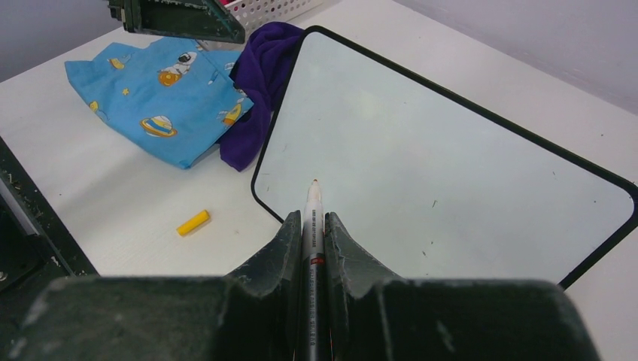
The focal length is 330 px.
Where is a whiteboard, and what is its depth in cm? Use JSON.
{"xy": [463, 198], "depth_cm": 26.0}
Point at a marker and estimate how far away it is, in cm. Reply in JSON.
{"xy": [311, 326], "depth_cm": 8.9}
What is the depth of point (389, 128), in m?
0.28
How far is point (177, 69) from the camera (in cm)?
52.4
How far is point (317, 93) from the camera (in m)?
0.32
